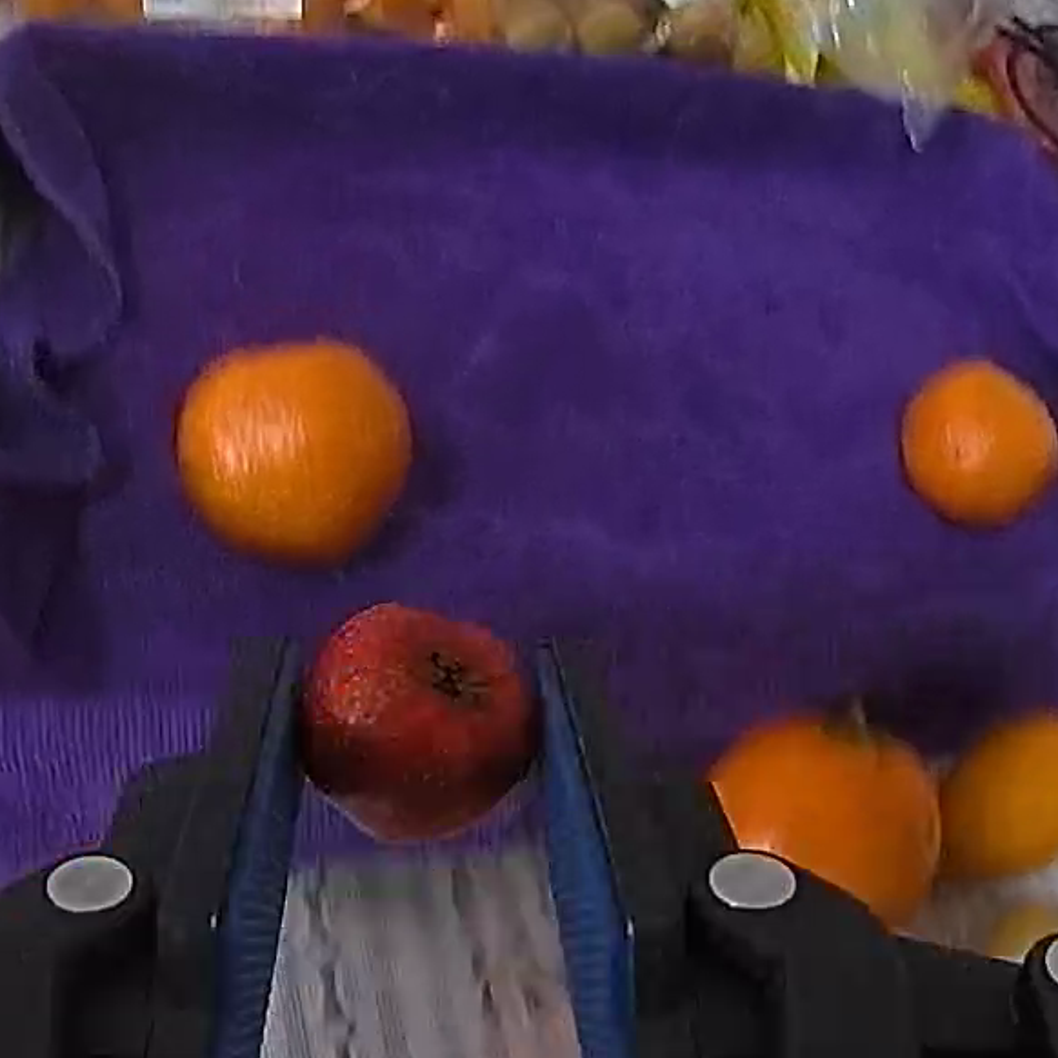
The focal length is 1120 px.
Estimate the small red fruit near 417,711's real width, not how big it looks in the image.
2.4 centimeters
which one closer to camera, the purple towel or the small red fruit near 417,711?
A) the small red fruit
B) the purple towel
A)
